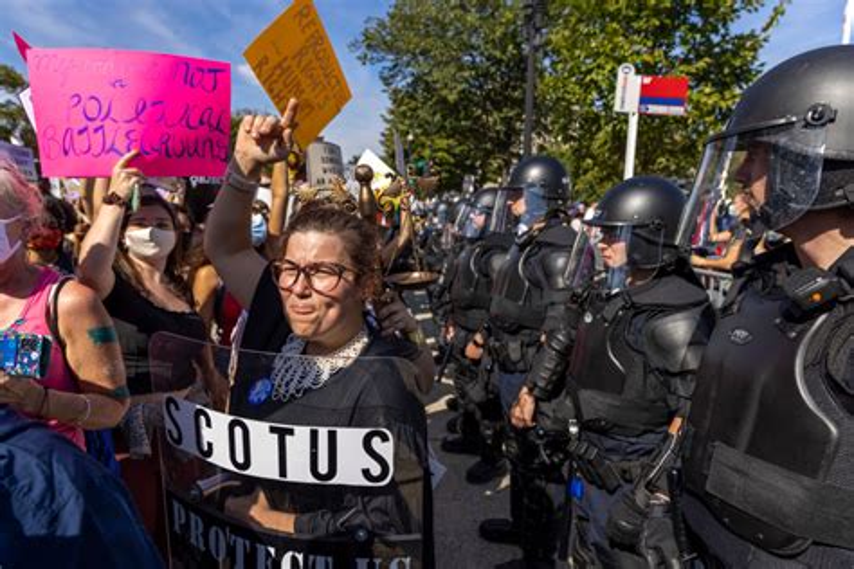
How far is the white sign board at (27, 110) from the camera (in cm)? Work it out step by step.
Opposite edges: (27, 87), (34, 132)
Real size: about 22.6 cm
Apparent size = sqrt((34 - 27)^2 + (132 - 87)^2) = 46 px
Focal length: about 590 px
Distance = focal length * real size / apparent size = 590 * 22.6 / 46 = 289.9 cm
